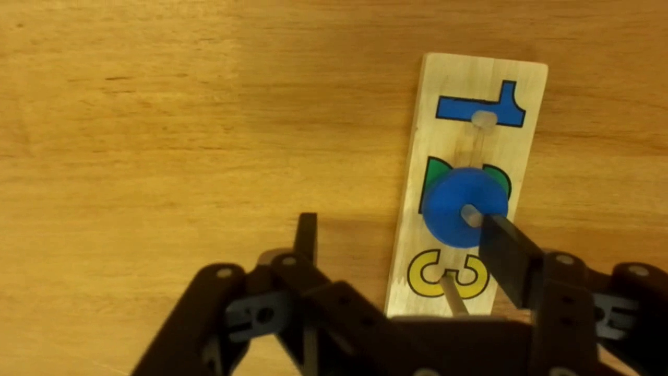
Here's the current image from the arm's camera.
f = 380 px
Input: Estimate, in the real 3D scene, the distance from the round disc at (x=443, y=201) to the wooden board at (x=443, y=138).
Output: About 3.0 centimeters.
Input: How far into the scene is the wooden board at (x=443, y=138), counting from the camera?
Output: Roughly 18.3 centimeters from the viewpoint.
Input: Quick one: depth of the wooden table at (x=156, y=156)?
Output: The camera is 19.5 centimeters from the wooden table at (x=156, y=156).
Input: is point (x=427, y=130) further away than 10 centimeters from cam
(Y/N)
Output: Y.
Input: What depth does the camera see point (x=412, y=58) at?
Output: The depth is 17.8 centimeters.
